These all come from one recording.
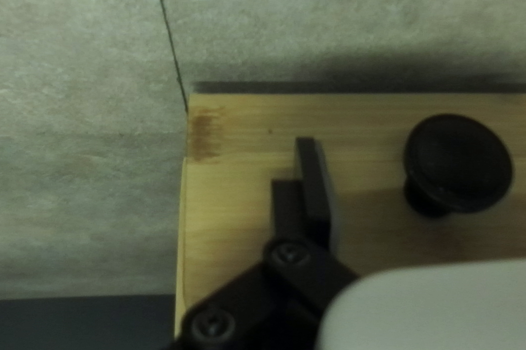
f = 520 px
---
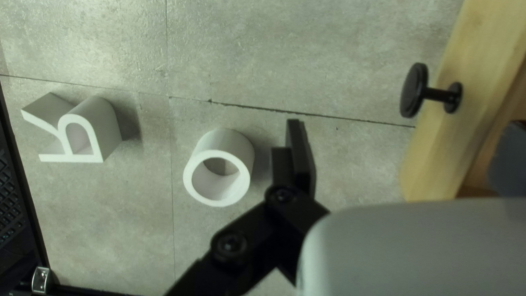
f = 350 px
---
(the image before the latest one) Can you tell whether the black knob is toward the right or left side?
right
